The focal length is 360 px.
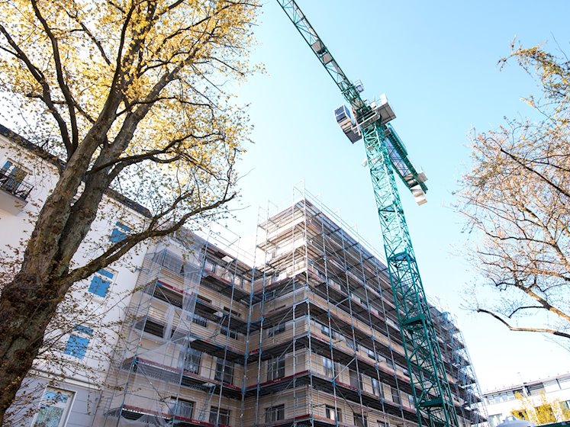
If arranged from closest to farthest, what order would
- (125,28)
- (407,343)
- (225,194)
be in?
(125,28), (225,194), (407,343)

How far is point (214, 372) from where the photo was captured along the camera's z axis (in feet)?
59.5

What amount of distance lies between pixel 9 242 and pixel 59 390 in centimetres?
553

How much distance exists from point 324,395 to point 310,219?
10161mm

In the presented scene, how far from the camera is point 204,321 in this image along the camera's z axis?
1932cm

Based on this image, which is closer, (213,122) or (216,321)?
(213,122)

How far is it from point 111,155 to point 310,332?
1329cm

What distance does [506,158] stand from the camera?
7.47 meters

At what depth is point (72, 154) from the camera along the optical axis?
696 cm

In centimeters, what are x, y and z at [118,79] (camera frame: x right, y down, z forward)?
(-311, -253, 724)

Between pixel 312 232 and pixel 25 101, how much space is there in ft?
55.0

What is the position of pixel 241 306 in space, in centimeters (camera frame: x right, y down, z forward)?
(-249, 550, 2192)

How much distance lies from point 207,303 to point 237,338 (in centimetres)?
300

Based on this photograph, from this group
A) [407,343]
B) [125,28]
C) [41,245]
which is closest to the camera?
[41,245]

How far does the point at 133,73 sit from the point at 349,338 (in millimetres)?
18771

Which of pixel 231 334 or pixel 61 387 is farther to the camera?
pixel 231 334

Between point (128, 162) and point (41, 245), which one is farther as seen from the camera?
point (128, 162)

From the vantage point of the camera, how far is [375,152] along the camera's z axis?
28.7 metres

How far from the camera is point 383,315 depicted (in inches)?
1001

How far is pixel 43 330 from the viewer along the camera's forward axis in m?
5.27

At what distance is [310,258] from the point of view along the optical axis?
21883 mm

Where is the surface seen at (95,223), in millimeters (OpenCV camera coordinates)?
(-8382, 438, 17253)

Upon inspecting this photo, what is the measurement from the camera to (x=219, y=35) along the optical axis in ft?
30.8
